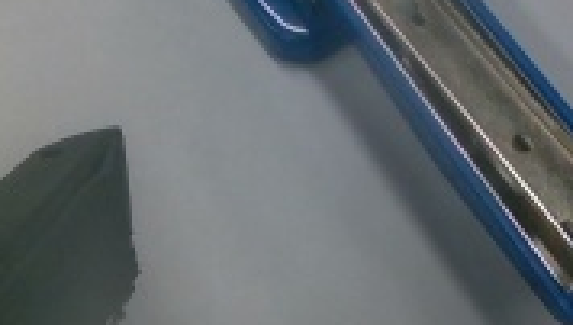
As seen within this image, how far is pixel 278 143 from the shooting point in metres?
0.17

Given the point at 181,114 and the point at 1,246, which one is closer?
the point at 1,246

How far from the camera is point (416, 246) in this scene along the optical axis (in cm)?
15.6

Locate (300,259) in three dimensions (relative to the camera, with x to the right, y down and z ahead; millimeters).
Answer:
(4, 21, 158)

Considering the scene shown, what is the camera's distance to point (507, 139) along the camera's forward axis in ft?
0.41

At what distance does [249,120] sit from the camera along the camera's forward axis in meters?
0.17

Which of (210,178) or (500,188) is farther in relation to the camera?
(210,178)

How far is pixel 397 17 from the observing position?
138mm

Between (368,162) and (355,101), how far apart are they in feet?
0.05

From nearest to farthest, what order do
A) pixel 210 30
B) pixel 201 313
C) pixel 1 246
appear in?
pixel 1 246 → pixel 201 313 → pixel 210 30

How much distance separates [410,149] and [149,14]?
0.07m

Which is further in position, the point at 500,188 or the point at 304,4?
the point at 304,4

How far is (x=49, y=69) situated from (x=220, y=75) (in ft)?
0.14

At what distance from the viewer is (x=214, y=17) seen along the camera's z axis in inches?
7.05

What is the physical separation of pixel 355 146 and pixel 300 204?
1.9 centimetres

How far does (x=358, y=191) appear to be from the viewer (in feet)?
0.53

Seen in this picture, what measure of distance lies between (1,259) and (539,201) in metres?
0.09

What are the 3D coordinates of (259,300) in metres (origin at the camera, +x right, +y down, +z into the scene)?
(-0.005, 0.030, 0.157)

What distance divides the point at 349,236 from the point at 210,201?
0.108 ft

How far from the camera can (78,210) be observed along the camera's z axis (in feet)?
0.27

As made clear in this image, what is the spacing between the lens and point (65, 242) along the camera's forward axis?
80 millimetres

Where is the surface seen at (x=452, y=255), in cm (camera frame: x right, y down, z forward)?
(3.7, 2.1, 15.5)

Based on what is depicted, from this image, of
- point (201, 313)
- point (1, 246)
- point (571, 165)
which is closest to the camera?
point (1, 246)
